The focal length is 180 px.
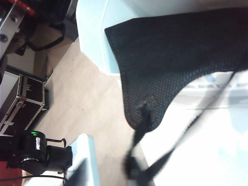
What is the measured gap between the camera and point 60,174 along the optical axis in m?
0.460

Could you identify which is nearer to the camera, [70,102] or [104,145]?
[104,145]

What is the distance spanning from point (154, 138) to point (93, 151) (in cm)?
21.3

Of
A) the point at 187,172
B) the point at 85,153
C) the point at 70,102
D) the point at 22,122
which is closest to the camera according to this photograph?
the point at 187,172

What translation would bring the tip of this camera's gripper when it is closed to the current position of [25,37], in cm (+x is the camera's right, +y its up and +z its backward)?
(-7.7, 8.4, -5.6)

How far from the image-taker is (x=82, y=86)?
2.233 metres

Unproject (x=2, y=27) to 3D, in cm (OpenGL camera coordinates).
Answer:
(-9.3, 4.9, -13.2)

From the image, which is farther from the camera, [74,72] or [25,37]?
[74,72]

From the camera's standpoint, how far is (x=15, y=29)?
0.456 feet

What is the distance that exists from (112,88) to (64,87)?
1206 mm

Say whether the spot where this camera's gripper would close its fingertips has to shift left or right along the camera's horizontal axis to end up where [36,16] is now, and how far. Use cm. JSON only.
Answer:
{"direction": "left", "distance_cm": 6.6}

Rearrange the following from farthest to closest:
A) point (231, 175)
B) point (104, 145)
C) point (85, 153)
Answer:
point (104, 145) > point (85, 153) > point (231, 175)

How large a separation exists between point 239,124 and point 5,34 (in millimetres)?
263

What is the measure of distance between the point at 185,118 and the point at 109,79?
1604mm

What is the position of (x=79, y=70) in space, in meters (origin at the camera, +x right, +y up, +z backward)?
(-0.650, 0.308, -2.460)

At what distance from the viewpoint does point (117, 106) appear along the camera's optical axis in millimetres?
1599

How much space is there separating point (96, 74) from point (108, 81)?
1.004 ft

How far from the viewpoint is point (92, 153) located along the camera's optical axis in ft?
1.451

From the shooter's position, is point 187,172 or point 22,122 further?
point 22,122

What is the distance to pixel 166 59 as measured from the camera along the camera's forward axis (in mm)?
123

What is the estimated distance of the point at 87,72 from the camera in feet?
7.428

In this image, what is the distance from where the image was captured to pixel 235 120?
8.90 inches

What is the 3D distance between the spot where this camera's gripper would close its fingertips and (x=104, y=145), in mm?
1522

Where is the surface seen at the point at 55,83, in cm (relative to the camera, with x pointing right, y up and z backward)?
(-120.2, 15.7, -299.1)

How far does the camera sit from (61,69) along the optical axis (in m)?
2.994

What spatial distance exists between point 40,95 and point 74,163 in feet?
8.835

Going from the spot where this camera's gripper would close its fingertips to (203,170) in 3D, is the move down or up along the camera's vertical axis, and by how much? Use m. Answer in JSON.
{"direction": "down", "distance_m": 0.065}
